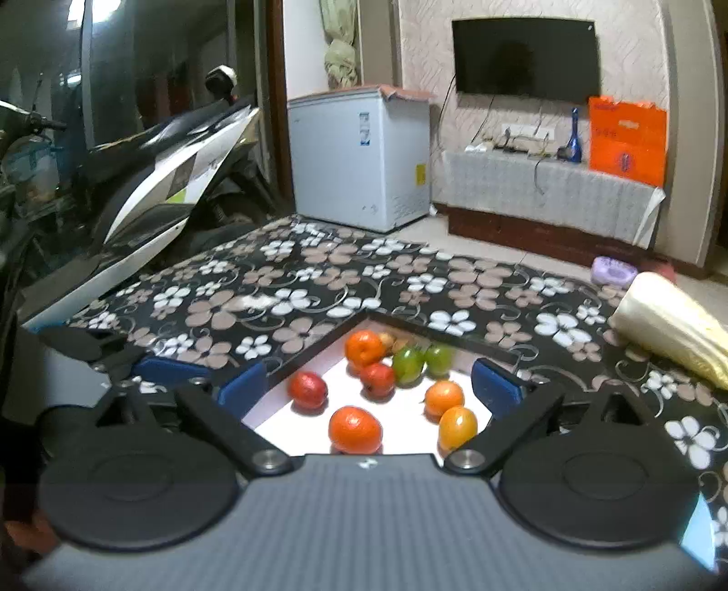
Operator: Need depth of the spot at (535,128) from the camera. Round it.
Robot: About 1.73 m.
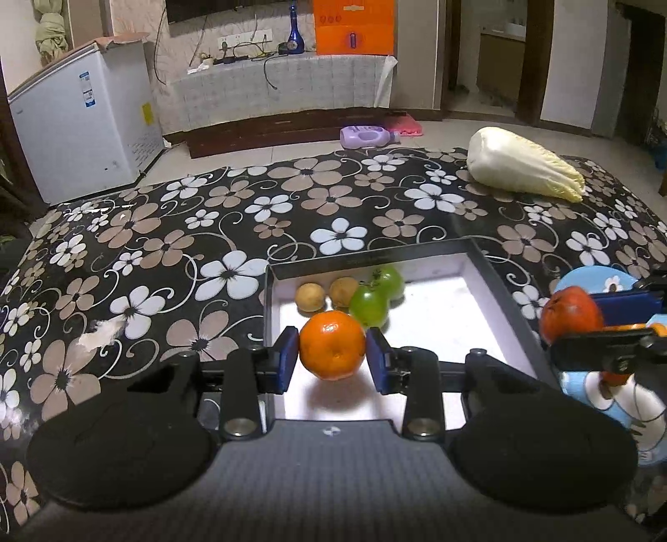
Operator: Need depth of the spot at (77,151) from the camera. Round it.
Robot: About 1.21 m.
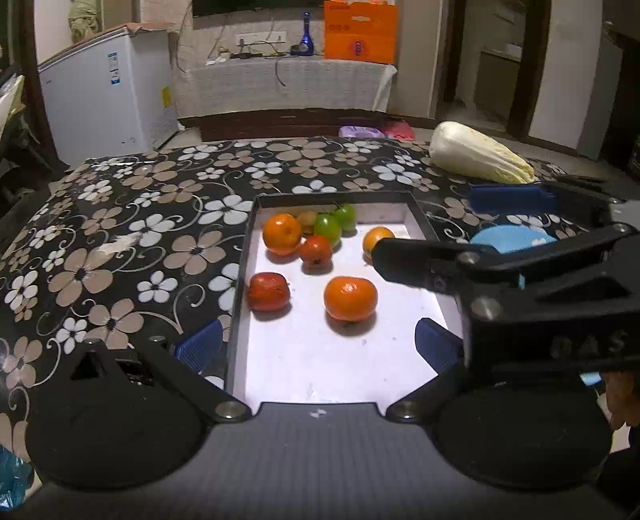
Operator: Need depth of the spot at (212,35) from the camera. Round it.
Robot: About 1.57 m.
